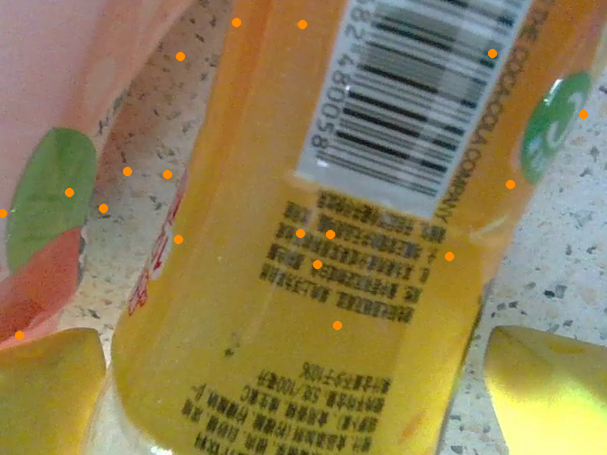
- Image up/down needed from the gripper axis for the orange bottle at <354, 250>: up
